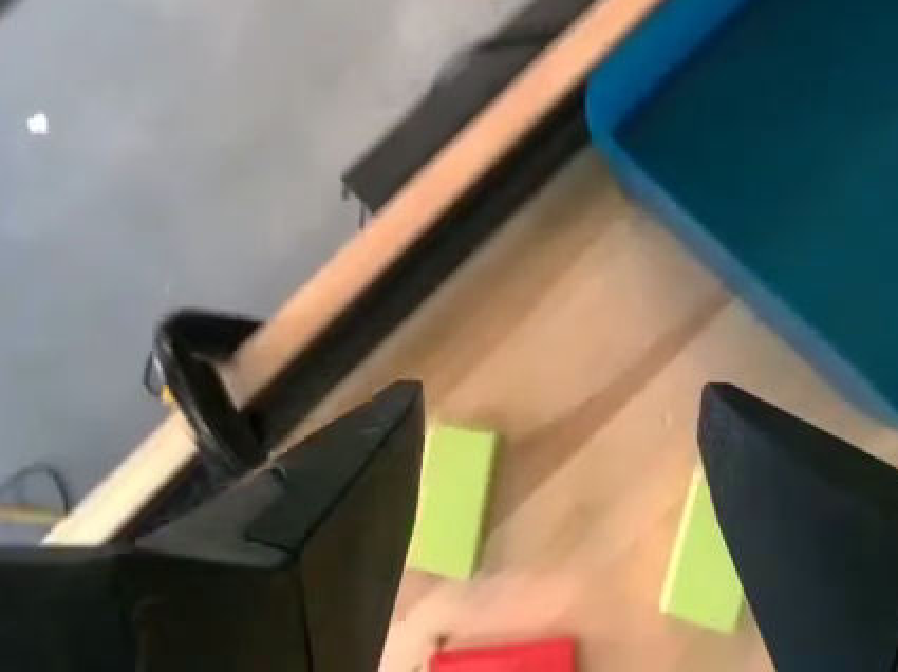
Input: What is the current distance between the fingertips and the blue bin near (884, 108)? (in cm)
Output: About 26.0 cm
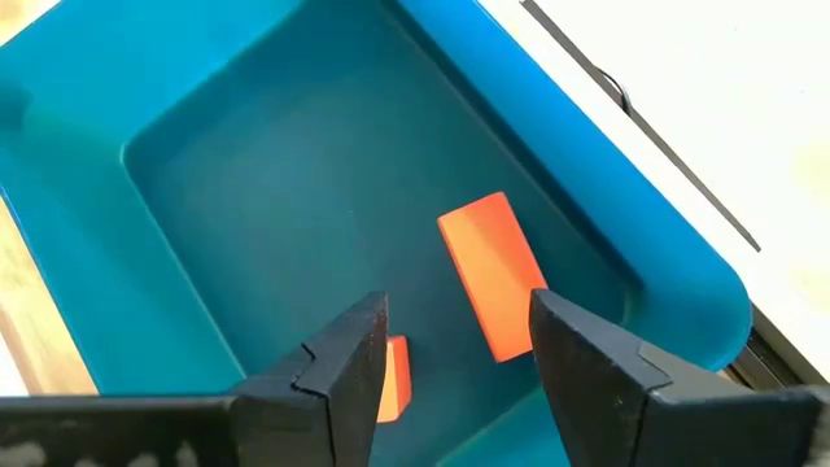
Input: What is the current distance between the fingertips and the orange block near (494, 260)? (in cm)
Output: About 5.6 cm
